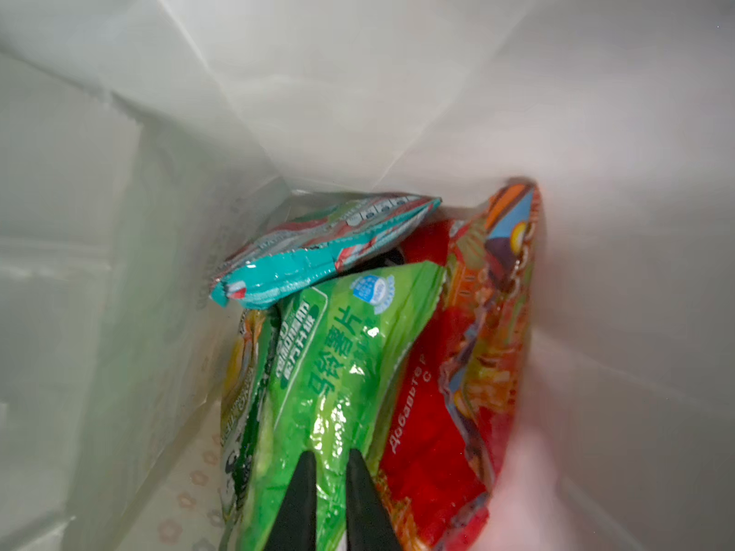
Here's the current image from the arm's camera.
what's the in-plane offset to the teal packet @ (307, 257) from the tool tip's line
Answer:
0.3 inches to the left and 1.3 inches up.
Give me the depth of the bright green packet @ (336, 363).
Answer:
Approximately 4.4 inches.
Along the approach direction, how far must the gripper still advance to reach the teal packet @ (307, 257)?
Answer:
Roughly 3.1 inches ahead of the tips.
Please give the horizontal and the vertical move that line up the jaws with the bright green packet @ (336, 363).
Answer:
Roughly 0.2 inches to the right and 0.6 inches up.
